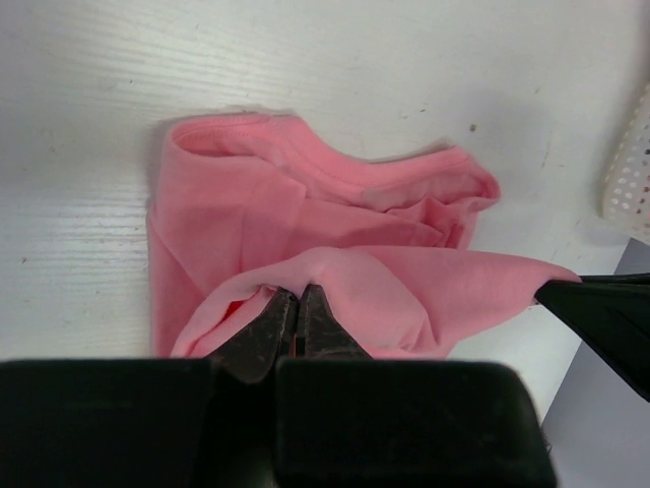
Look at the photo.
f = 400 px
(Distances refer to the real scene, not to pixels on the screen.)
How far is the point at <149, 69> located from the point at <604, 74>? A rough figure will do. It comes to 391 mm.
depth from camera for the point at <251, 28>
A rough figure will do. Somewhere near 194 mm.
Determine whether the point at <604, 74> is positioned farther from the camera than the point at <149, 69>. yep
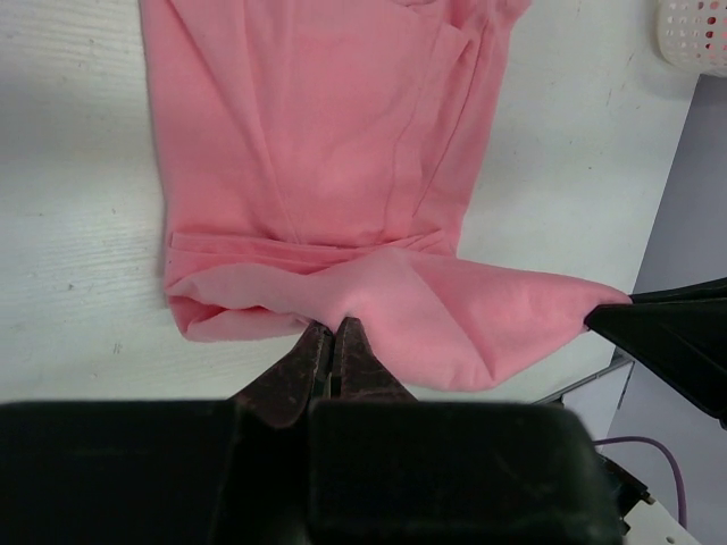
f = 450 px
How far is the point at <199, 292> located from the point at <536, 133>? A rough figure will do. It comes to 326 mm.
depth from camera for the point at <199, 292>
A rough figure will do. Somewhere near 236 mm.
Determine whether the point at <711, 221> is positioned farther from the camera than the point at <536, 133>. yep
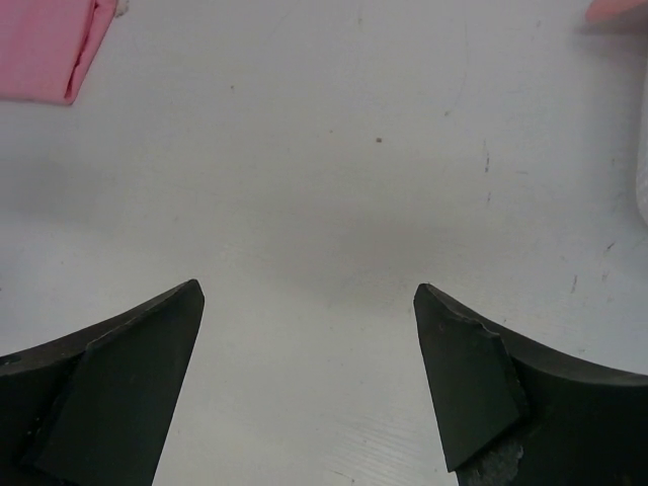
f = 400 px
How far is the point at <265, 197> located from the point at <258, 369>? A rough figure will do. It comes to 182 mm.
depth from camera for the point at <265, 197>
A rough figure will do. Somewhere near 441 mm.
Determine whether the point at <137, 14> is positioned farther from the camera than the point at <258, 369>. yep
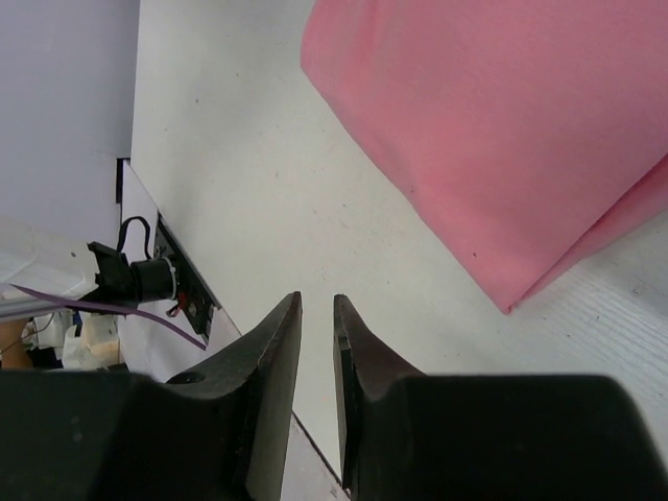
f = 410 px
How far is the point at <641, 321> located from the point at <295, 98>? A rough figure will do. It comes to 295 mm.
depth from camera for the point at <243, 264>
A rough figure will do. Somewhere near 462 mm.
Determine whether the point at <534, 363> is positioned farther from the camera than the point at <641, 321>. yep
